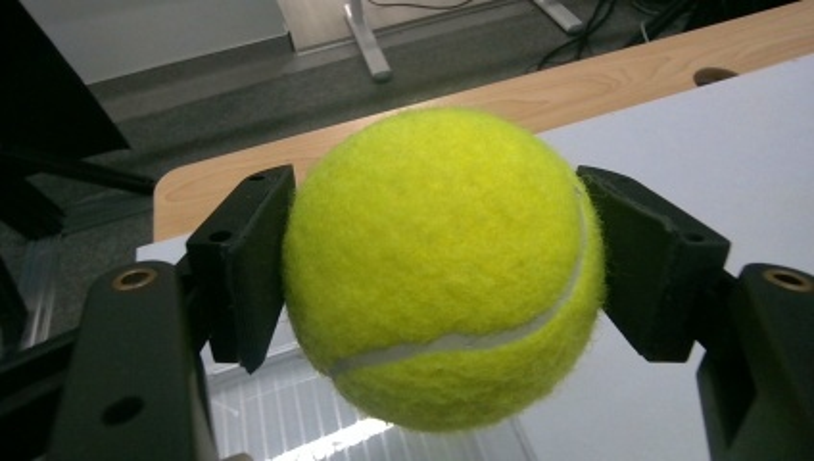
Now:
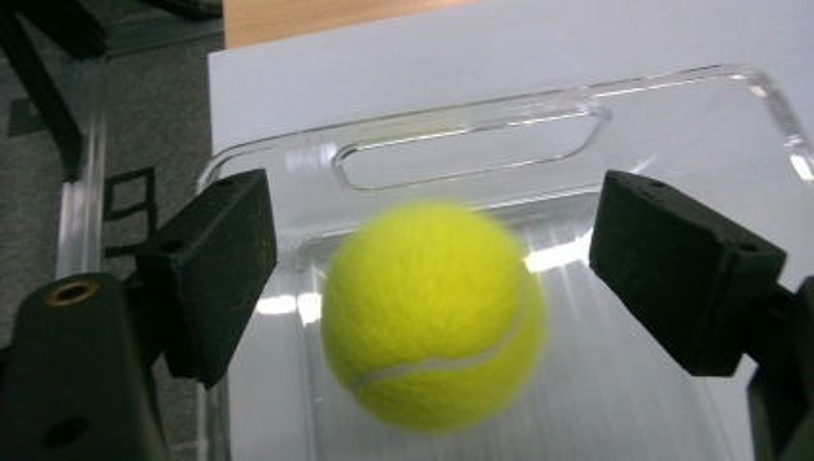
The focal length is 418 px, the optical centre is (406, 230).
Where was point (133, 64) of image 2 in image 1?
[87, 238]
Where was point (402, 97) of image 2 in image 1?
hidden
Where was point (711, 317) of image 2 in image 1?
on the gripper
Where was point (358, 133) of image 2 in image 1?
hidden
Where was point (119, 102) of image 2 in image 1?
[71, 274]
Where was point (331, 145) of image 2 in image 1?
hidden
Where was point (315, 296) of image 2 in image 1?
hidden
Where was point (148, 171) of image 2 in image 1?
hidden
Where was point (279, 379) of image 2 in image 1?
out of view
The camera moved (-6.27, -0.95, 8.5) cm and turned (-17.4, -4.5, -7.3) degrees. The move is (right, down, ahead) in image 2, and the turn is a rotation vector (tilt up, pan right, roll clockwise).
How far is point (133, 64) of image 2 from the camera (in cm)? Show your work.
Same point in image 1: (87, 238)
Lens distortion: small
Without the rotation = (87, 238) rotated by (17.4, 4.5, 7.3) degrees = (130, 72)
Shift in y = 72 - 64 = 8 px, too small to triangulate
Depth ≈ 106.8 cm
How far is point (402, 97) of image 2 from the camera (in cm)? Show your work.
Same point in image 1: hidden, so can't triangulate
Depth ≈ 20.8 cm
